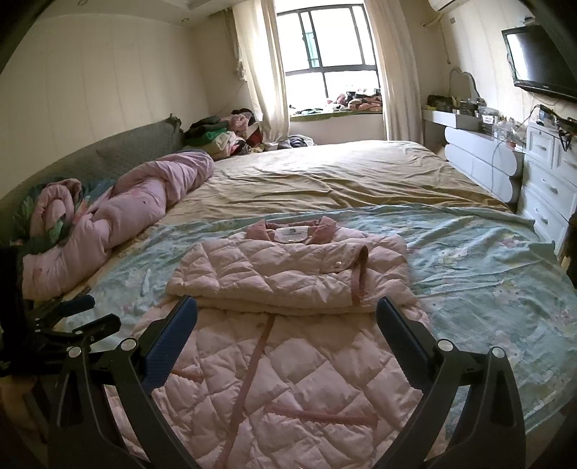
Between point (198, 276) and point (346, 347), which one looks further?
point (198, 276)

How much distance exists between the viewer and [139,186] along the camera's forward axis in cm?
92.7

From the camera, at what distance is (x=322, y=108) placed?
2.71m

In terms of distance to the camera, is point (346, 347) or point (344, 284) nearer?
point (346, 347)

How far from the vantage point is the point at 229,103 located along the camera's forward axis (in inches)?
102.92

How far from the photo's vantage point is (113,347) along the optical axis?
34.5 centimetres

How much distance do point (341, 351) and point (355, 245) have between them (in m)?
0.20

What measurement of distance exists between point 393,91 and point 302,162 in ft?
6.32

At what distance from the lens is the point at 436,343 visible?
0.213 feet

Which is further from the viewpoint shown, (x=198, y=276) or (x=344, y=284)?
(x=198, y=276)

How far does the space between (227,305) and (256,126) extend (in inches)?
101.29

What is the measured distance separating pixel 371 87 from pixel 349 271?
3.07m

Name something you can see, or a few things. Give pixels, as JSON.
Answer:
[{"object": "window", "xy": [324, 54]}]

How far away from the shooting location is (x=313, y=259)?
16.49 inches

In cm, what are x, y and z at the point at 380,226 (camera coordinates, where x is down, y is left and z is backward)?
(-2.9, -26.1, -58.0)

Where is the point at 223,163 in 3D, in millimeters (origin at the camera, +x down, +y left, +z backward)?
(-646, 555, -1814)

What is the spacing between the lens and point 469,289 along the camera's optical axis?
12.60 inches

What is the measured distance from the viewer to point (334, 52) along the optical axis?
250.2 cm
